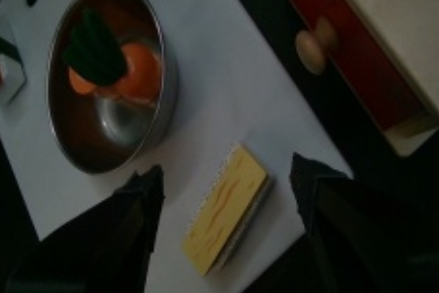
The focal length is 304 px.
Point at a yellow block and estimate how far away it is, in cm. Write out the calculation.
Position in the image: (230, 207)
Edges: (204, 200), (241, 221)
Apparent size = √((241 - 204)² + (221 - 200)²) = 43 px
Physical size ≈ 3.0 cm
Distance = focal length × physical size / apparent size = 304 × 3.0 / 43 = 21.2 cm
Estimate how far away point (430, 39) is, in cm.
11.5
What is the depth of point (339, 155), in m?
0.224
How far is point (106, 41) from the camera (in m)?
0.223
